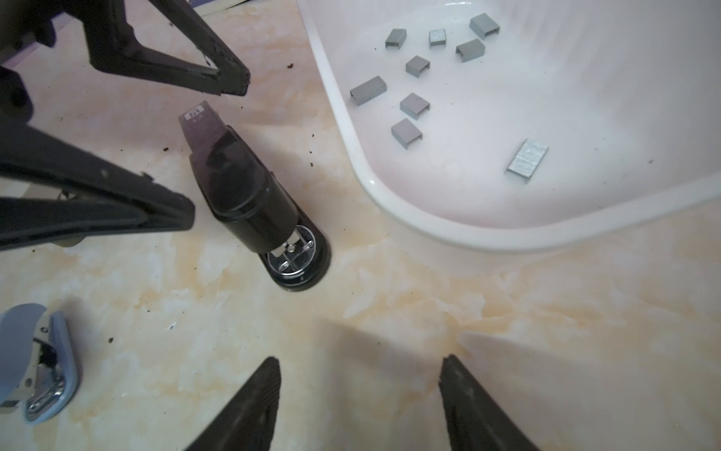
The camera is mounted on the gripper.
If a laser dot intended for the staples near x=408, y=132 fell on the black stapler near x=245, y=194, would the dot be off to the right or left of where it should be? left
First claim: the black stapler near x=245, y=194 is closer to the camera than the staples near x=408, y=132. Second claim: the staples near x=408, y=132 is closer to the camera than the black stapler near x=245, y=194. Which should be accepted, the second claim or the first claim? the first claim
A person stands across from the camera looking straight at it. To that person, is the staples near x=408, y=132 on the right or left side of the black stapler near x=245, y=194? left
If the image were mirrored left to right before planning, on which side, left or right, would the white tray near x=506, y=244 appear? left
